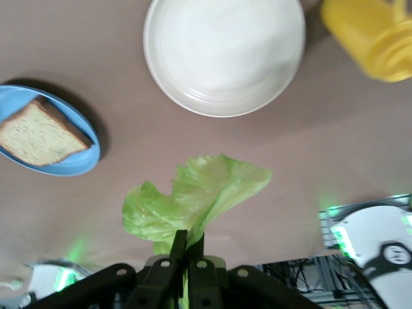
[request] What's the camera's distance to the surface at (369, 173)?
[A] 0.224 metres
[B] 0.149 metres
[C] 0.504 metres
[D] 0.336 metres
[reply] [C] 0.504 metres
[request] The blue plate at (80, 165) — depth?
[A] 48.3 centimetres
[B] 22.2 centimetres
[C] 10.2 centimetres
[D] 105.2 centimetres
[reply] [A] 48.3 centimetres
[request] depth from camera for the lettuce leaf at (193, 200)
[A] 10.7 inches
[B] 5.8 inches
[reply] [B] 5.8 inches
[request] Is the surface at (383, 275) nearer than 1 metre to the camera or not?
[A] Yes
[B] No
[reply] [A] Yes
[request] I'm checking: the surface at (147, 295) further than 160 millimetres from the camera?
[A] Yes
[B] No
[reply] [B] No
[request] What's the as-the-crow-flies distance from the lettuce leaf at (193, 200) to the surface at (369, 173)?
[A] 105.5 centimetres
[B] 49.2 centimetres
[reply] [B] 49.2 centimetres
